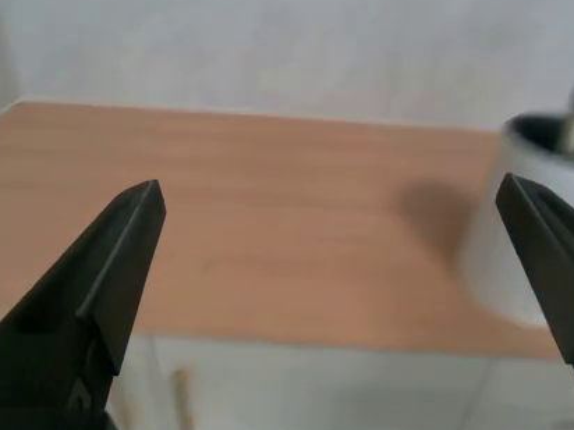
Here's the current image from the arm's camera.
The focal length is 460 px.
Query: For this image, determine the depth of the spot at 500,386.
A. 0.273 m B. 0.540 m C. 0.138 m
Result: B
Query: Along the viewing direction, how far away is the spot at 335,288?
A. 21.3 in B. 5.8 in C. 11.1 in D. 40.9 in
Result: A
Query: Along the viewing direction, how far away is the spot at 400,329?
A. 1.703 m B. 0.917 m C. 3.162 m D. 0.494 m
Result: D
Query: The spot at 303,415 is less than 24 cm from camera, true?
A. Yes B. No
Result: B
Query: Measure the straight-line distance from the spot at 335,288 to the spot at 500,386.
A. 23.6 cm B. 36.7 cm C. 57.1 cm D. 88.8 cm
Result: A
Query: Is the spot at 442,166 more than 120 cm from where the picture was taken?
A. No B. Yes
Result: A
